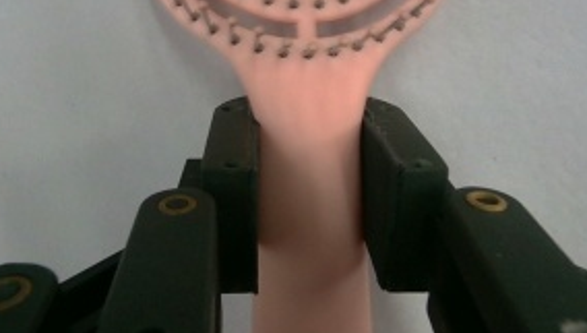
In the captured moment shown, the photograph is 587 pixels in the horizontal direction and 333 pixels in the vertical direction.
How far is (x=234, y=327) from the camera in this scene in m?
0.106

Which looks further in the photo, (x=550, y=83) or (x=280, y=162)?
(x=550, y=83)

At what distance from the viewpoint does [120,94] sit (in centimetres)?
10.6

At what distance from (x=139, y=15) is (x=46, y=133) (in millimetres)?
37

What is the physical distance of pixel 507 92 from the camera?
111mm

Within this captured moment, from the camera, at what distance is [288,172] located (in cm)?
9.0

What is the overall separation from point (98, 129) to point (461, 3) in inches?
3.66

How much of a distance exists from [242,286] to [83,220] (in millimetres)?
51

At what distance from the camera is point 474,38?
10.9 cm

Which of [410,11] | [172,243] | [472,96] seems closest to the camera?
[172,243]

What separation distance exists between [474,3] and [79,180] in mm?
105

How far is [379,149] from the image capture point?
8.5 centimetres

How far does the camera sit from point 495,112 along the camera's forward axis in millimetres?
112

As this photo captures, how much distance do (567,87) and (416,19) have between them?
1.88 inches

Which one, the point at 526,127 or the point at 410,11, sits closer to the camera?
the point at 410,11

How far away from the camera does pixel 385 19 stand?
9.0cm

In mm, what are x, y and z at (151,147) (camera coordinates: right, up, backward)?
(-35, 5, -108)

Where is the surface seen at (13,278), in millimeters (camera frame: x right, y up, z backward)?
(-38, -15, -60)

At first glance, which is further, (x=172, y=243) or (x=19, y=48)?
(x=19, y=48)

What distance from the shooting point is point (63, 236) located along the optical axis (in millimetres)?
109

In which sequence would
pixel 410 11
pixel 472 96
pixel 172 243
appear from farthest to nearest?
1. pixel 472 96
2. pixel 410 11
3. pixel 172 243

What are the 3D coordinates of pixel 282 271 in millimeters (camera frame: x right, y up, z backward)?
(-2, -22, -94)
